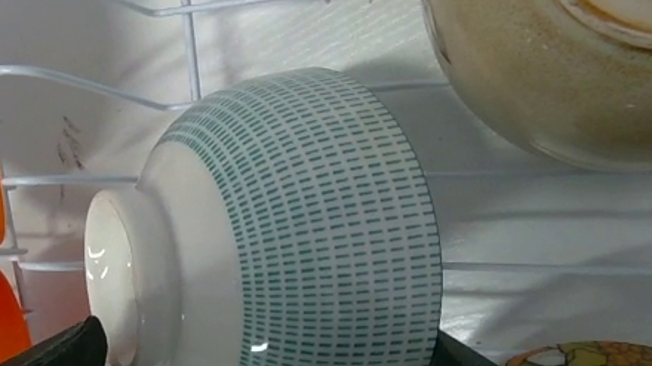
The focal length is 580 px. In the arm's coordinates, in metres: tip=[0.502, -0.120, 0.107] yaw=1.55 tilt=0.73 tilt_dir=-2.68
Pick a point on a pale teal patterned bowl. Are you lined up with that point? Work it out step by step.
Pale teal patterned bowl: at (274, 230)
Spot straight below the gripper: (260, 339)
Gap right in the picture ≈ 0.013 m
Gap up in the picture ≈ 0.033 m
Picture right, in the arm's axes = (cos(yaw), sin(yaw)) = (cos(1.55), sin(1.55)) = (0.021, 1.000)
Picture up, in the arm's axes = (-sin(yaw), cos(yaw)) = (-1.000, 0.021)
Move = gap right × picture right + gap up × picture up = 0.013 × (0.021, 1.000) + 0.033 × (-1.000, 0.021) = (-0.033, 0.014) m
Goal = tip + move = (0.502, -0.120) + (-0.033, 0.014) = (0.469, -0.106) m
Length of the move = √((-0.033)² + 0.014²) = 0.036 m
Lined up (within 0.02 m)? 0.036 ≥ 0.02, so no
